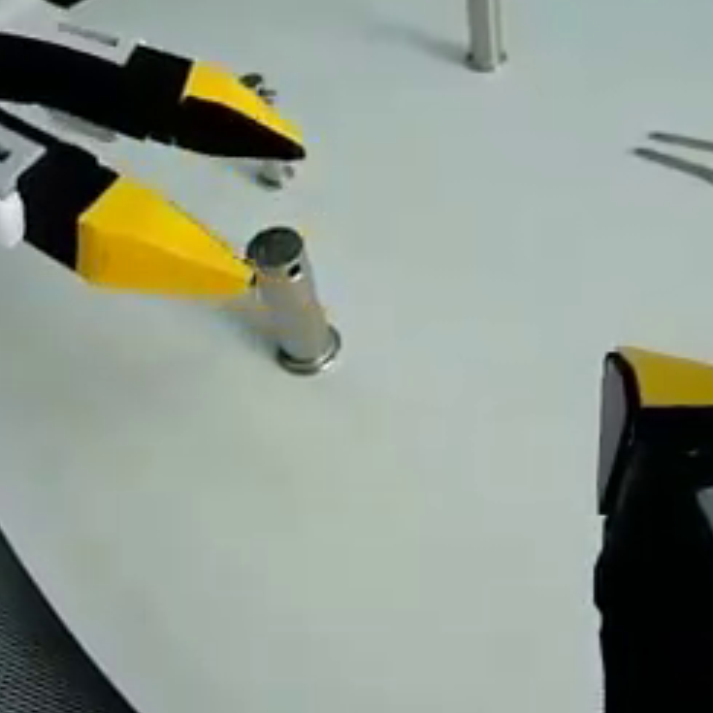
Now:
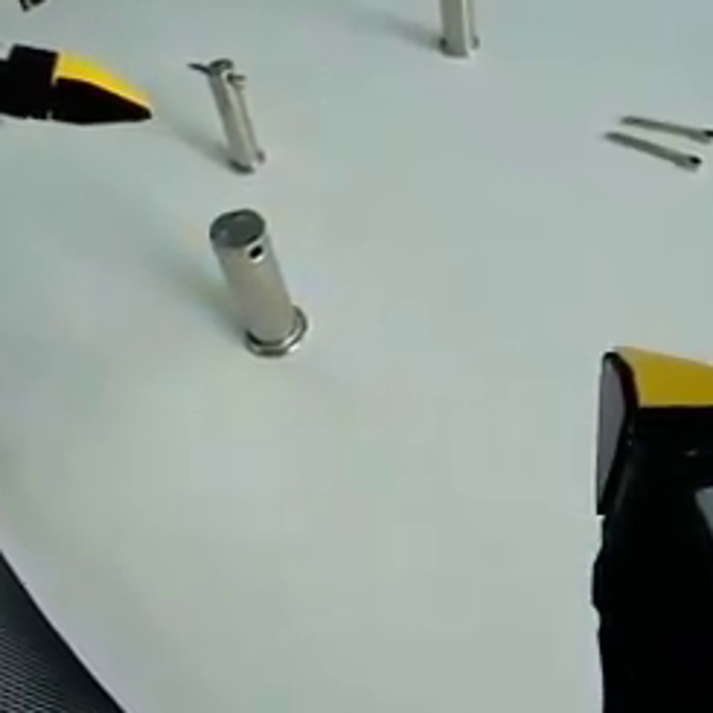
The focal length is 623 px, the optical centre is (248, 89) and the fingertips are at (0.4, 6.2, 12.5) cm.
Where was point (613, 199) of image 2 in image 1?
[638, 217]
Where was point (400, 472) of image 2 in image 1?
[429, 489]
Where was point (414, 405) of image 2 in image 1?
[444, 422]
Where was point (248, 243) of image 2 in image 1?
[287, 261]
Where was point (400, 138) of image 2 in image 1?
[429, 154]
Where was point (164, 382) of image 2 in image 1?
[194, 400]
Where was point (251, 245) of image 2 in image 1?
[290, 264]
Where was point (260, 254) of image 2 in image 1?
[298, 273]
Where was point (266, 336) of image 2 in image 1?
[299, 353]
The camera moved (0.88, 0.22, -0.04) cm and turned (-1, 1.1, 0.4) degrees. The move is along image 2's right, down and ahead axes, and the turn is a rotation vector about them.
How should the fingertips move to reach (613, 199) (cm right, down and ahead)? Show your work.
Match in image 1: (638, 217)
Lens distortion: too large to triangulate
Estimated depth ≈ 24.3 cm
Right of the camera ≈ 16.5 cm
Down from the camera ≈ 5.0 cm
Offset = (right, down, depth) - fingertips = (16.5, 5.0, 24.3) - (0.4, 6.2, 12.5) = (16.1, -1.2, 11.8) cm
Between the fingers? no
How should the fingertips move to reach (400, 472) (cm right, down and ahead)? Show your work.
Match in image 1: (429, 489)
Lens distortion: too large to triangulate
Estimated depth ≈ 17.5 cm
Right of the camera ≈ 5.0 cm
Down from the camera ≈ 12.8 cm
Offset = (right, down, depth) - fingertips = (5.0, 12.8, 17.5) - (0.4, 6.2, 12.5) = (4.6, 6.6, 5.0) cm
Between the fingers? no
